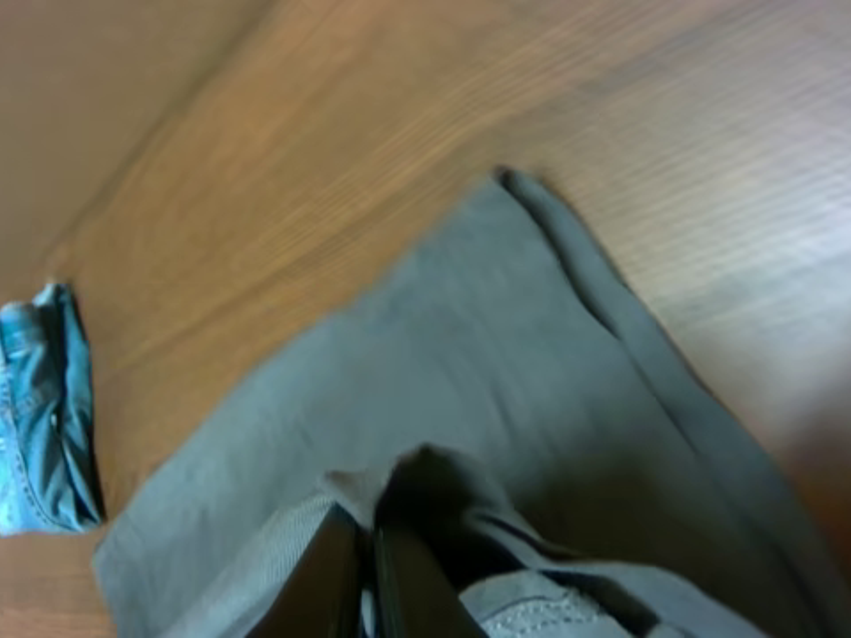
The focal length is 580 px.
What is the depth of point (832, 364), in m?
0.182
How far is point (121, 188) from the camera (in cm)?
50.5
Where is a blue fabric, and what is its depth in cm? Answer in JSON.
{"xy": [23, 360], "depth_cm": 52.6}
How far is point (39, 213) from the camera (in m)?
0.530
